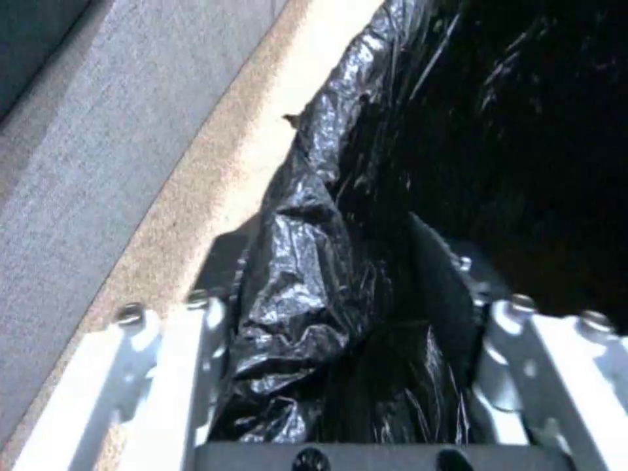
Which one is closer to the lens, pixel x=108, y=44 or pixel x=102, y=199, in this image?
=> pixel x=108, y=44
how far away is pixel x=248, y=44 from the camera in this shot
In cm, please. A rough figure will do. Leave out the unit.
=> 43
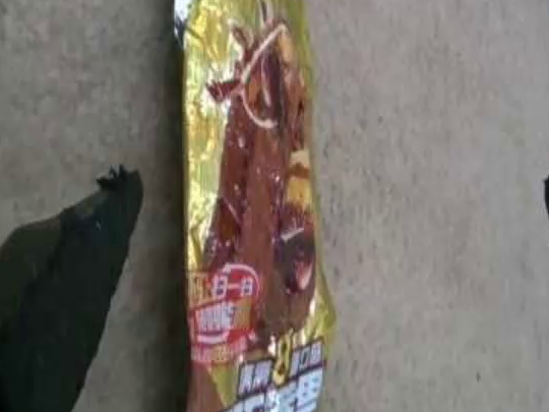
Which one is closer to the lens, pixel x=230, y=76 or pixel x=350, y=286, in this image?
=> pixel x=230, y=76
how far away is pixel x=349, y=134 from the camera in this shot
In cm, please. A rough figure will do. Leave out the unit.
=> 24
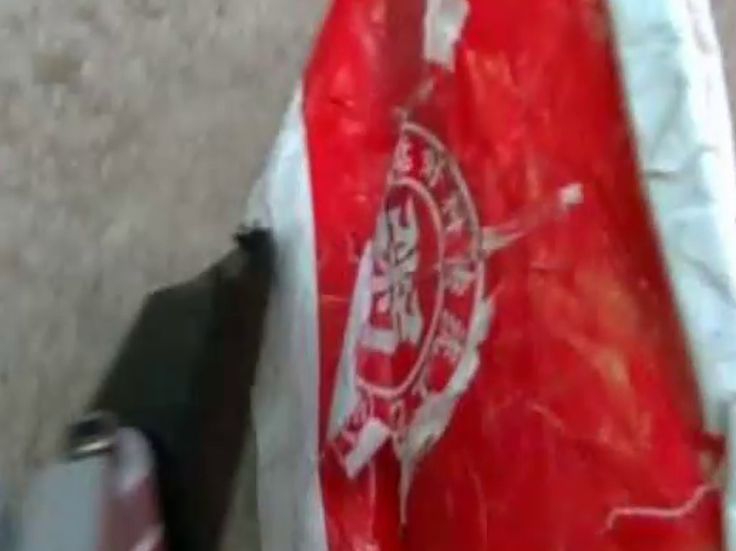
Which one is closer to the lens, pixel x=24, y=308 or pixel x=39, y=0, in this image?
=> pixel x=24, y=308
how far away is pixel x=19, y=319 from the camera in this shot
In cm, please. A rough figure will do. Leave out the unit.
=> 12
